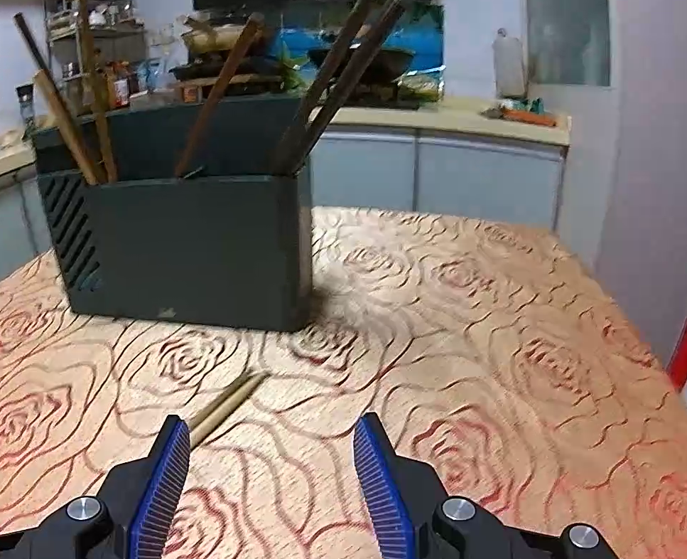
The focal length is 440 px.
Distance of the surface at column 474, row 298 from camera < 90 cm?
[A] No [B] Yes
[B]

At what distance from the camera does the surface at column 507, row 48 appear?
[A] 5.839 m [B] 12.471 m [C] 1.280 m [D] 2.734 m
[C]

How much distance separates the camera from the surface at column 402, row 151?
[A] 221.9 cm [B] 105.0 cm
[B]

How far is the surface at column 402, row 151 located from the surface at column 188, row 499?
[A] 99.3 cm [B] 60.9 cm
[A]

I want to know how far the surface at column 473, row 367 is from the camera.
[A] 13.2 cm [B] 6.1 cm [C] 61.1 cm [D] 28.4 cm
[D]

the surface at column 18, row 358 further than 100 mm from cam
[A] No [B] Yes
[B]

